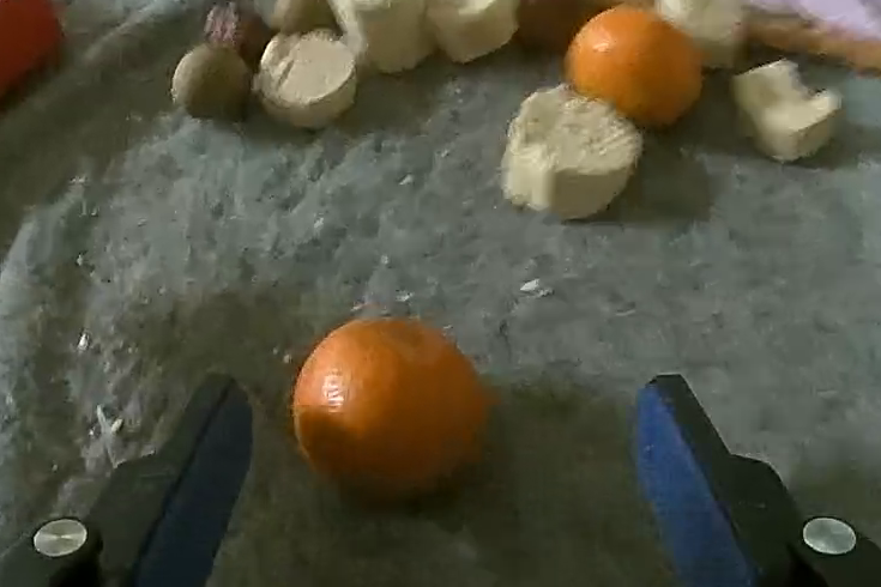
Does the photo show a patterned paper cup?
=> no
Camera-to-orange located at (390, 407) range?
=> 11.7 centimetres
